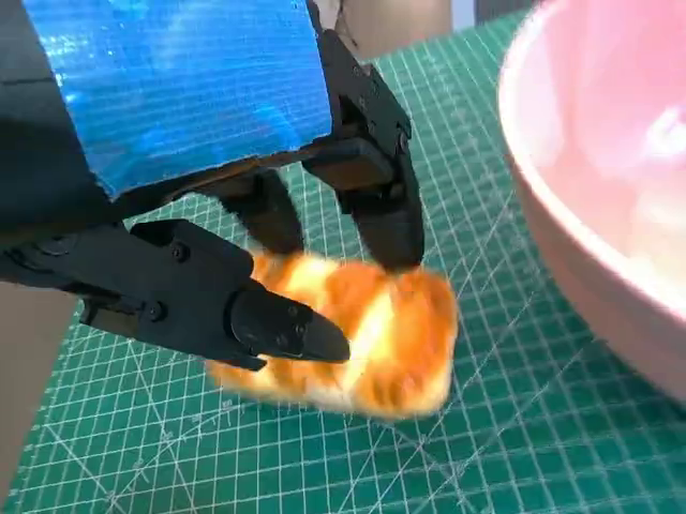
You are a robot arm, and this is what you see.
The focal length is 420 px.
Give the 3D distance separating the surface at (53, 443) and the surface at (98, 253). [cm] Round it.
20 centimetres

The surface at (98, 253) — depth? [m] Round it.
0.07 metres

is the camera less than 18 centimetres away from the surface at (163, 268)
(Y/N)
Y

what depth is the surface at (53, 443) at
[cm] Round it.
21 centimetres

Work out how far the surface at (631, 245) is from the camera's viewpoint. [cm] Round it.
18 centimetres

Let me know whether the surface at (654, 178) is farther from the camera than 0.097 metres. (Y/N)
Y

